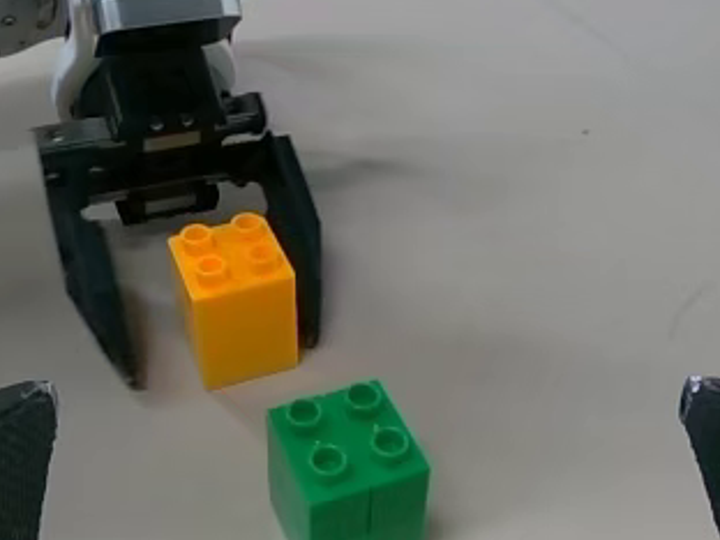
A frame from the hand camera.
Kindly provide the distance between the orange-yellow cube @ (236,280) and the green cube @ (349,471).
Around 7 cm.

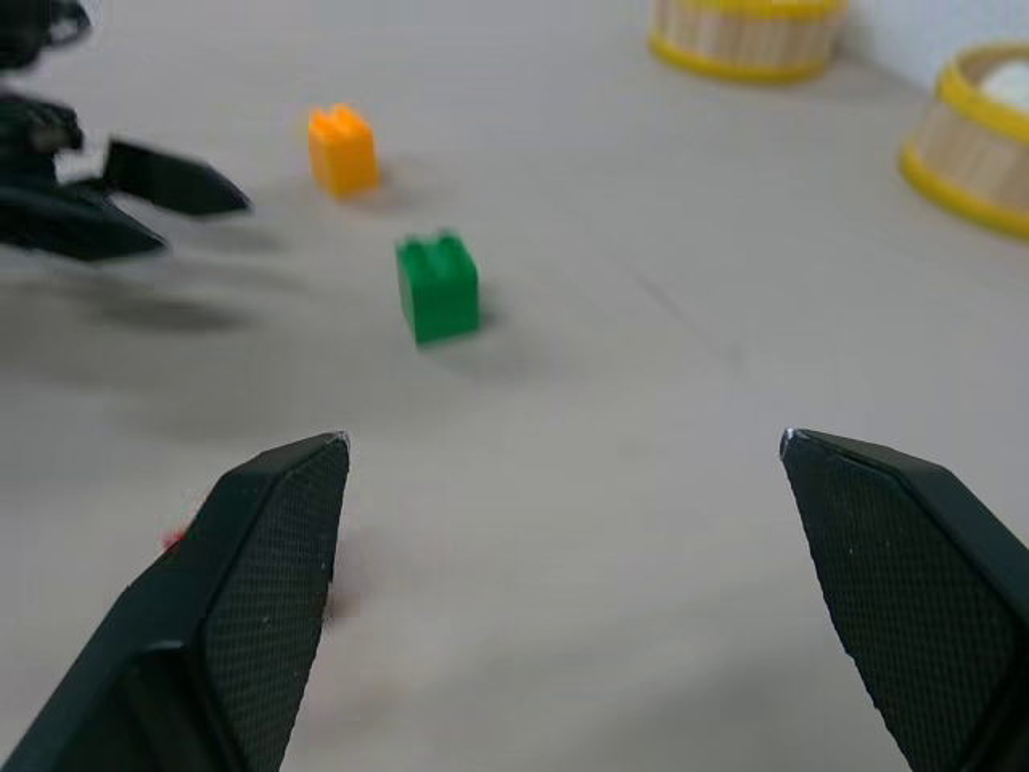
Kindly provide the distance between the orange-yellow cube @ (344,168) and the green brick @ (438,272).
Around 13 cm.

